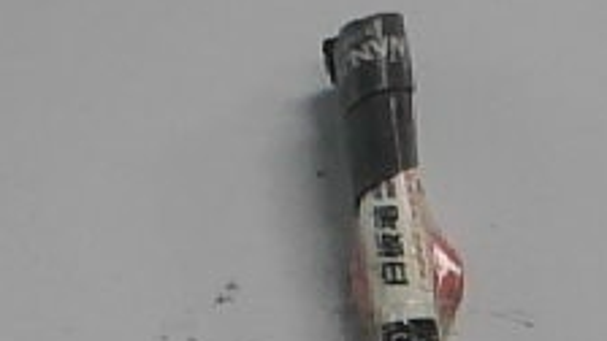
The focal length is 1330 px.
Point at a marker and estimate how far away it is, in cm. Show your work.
Position in the image: (367, 58)
Opposite edges: (369, 293), (433, 283)
Size in pixels = sqrt((433 - 369)^2 + (293 - 283)^2) = 65 px
True size ≈ 1.6 cm
Depth = focal length * true size / size in pixels = 1330 * 1.6 / 65 = 32.7 cm
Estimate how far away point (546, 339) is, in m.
0.350
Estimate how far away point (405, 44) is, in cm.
34.0
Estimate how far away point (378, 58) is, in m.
0.334
